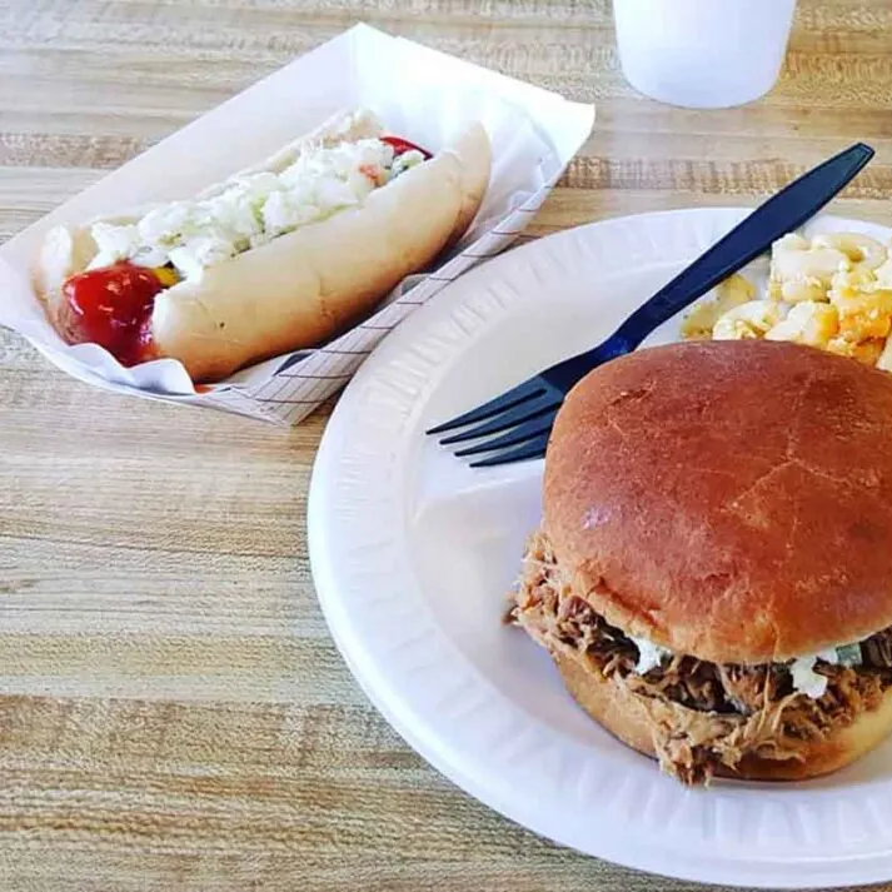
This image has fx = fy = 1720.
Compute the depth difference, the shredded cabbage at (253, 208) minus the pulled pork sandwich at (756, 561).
About 0.124m further away.
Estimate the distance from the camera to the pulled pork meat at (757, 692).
Roughly 0.407m from the viewpoint.
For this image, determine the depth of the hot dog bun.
Somewhere near 0.512m.
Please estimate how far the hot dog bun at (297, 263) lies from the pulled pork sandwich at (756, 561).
Close to 0.189m.
